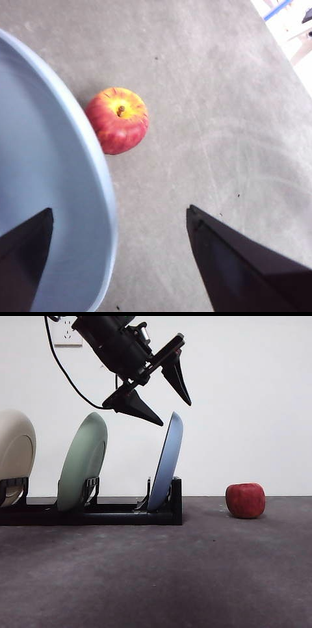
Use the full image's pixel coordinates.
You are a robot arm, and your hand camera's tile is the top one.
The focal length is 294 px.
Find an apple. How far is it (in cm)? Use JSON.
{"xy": [116, 119], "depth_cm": 32.2}
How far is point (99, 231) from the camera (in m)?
0.169
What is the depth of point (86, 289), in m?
0.182
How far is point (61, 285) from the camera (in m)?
0.199
